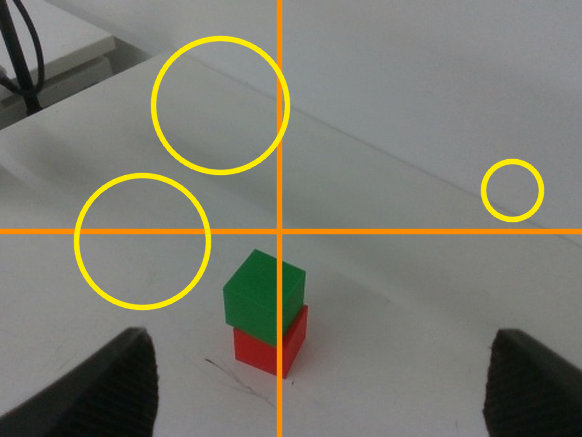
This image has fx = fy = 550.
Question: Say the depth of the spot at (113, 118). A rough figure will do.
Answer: 30 inches

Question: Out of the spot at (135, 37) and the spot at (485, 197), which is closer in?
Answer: the spot at (485, 197)

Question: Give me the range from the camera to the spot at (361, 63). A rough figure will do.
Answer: 27 inches

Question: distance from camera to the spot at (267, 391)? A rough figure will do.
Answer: 19 inches

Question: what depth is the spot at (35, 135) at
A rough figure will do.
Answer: 28 inches

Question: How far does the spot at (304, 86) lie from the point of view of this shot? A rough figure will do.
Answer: 30 inches

